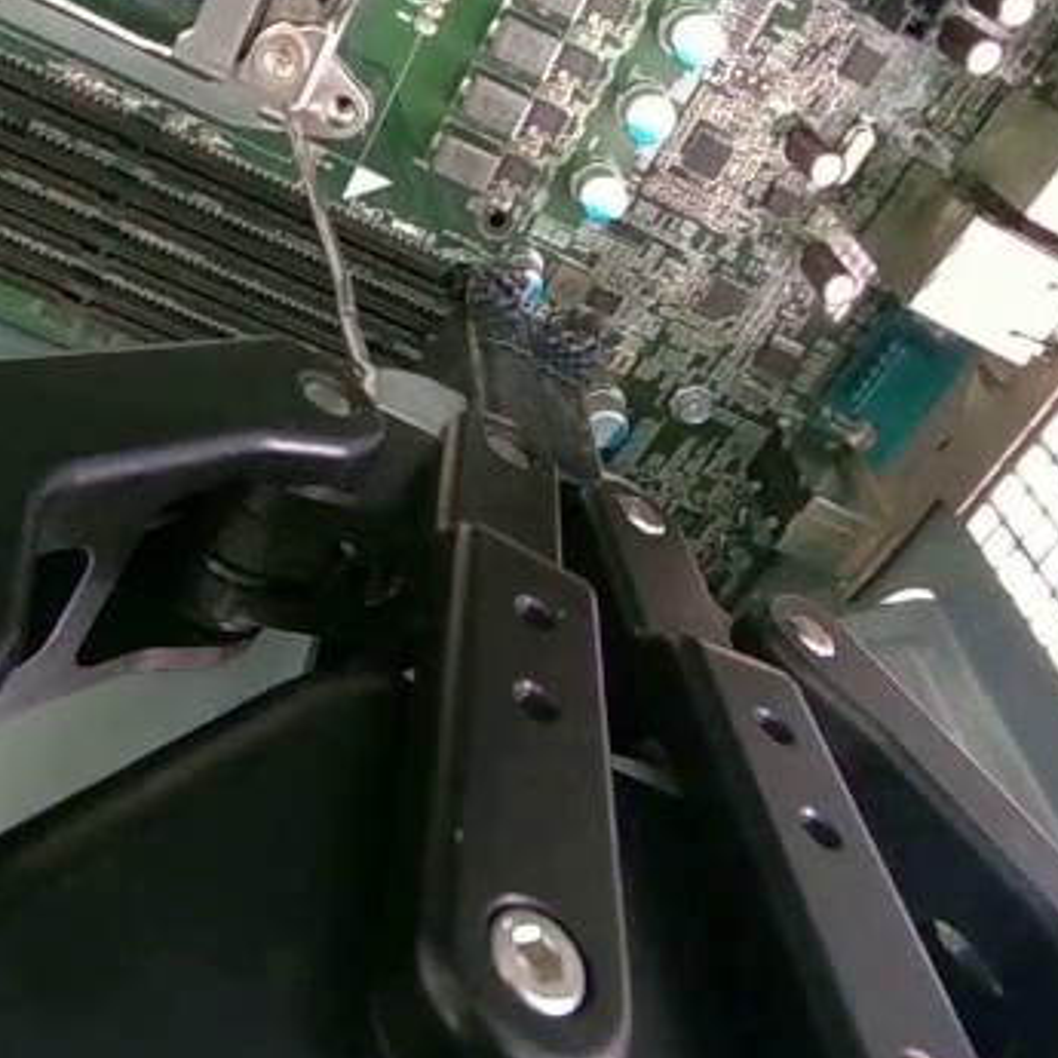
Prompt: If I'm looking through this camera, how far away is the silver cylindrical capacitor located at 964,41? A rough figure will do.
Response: 19 cm from the camera.

